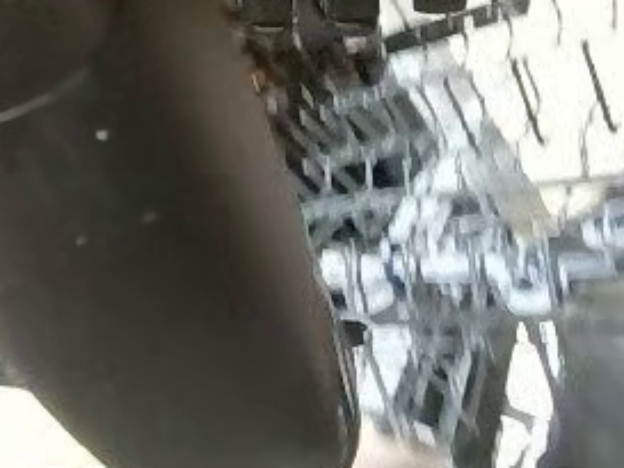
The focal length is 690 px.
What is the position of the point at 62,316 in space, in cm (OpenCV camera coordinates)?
(-2.3, 0.7, 6.5)

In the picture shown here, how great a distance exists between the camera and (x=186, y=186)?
62 mm

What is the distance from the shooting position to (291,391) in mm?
84

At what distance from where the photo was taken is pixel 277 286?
0.248 ft

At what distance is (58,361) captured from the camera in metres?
0.069

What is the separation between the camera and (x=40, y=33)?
4.8 centimetres

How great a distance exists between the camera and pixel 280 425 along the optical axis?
86mm

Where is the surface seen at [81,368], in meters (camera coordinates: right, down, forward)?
(-0.023, 0.013, 0.070)

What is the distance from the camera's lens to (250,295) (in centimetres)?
7.2

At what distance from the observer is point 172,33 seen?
0.185 feet

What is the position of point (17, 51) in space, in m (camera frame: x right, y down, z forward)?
(-0.021, -0.013, 0.048)

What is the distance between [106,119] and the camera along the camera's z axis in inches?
2.13
